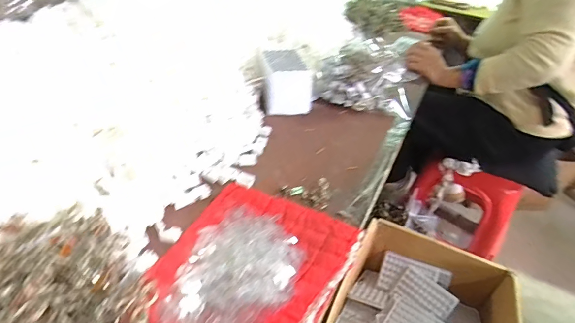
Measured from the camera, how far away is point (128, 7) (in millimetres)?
663

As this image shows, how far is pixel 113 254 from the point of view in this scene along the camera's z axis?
447 mm

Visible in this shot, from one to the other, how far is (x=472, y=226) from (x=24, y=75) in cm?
165.2

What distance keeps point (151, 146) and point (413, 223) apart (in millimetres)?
890

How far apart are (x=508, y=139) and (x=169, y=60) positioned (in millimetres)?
941

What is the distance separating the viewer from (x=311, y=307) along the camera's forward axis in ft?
1.436

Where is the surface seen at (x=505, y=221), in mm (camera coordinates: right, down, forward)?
(715, 196, 1169)

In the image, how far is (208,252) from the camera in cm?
47.5

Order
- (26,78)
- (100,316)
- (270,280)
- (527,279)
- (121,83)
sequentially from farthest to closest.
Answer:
(527,279)
(121,83)
(26,78)
(270,280)
(100,316)

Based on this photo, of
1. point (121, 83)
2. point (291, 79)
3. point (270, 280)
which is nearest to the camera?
point (270, 280)

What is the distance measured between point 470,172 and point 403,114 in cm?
42.4

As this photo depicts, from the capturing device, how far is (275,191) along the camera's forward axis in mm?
595

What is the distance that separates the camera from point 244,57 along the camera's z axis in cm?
81.2

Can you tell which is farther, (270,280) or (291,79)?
(291,79)

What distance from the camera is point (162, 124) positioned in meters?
0.622

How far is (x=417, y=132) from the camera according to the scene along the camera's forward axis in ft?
3.954

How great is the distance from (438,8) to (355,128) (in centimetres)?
104.0

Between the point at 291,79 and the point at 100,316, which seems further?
the point at 291,79

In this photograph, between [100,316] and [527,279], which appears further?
[527,279]

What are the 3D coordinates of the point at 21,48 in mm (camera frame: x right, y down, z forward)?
(-397, -169, 531)

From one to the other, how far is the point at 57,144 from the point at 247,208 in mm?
282

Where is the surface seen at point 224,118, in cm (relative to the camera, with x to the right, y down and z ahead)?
(-12.4, -8.4, 70.3)

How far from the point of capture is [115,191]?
0.507m
